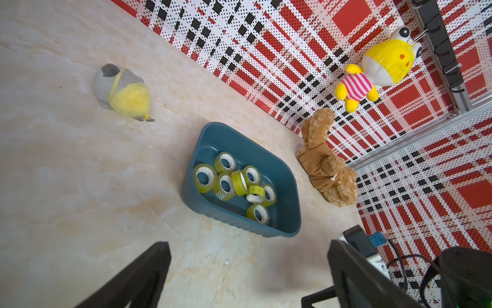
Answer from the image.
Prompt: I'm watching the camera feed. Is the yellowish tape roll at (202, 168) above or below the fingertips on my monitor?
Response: above

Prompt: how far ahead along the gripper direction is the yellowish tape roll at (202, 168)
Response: 213 mm

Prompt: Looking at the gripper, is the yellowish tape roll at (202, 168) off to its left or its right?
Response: left

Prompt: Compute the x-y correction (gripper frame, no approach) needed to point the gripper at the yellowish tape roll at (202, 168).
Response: 86 mm left, 83 mm down

